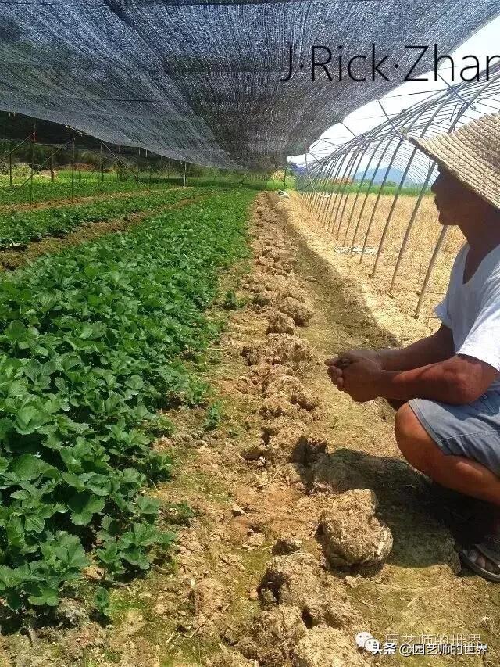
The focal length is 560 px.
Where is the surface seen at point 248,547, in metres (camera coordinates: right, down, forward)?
(-0.01, 0.96, 2.53)

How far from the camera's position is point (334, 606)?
6.60 ft

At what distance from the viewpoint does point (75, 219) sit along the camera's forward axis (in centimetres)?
1088

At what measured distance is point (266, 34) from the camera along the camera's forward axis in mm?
5637

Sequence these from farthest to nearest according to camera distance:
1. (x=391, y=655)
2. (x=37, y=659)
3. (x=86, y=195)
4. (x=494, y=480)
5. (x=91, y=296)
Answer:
(x=86, y=195) > (x=91, y=296) > (x=494, y=480) > (x=391, y=655) > (x=37, y=659)

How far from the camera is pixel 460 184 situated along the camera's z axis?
2.56m

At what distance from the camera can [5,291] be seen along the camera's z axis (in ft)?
11.1

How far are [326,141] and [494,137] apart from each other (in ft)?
47.9

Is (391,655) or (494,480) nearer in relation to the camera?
(391,655)

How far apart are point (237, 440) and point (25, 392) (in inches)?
58.2

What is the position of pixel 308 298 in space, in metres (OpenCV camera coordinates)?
(0.81, -0.48, 7.68)

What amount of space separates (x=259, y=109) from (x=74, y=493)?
8199 millimetres

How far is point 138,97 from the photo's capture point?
7.99 m

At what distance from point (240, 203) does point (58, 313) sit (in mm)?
19380

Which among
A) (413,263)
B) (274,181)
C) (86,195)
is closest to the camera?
(413,263)

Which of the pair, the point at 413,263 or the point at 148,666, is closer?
the point at 148,666

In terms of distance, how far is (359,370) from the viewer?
2.75 m

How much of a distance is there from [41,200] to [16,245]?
7932 millimetres

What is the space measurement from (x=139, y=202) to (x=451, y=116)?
1040cm

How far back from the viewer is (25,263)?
23.8ft

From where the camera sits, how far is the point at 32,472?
198 centimetres

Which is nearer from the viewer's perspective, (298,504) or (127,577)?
(127,577)

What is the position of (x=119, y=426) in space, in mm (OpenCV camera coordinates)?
(-616, 438, 2637)
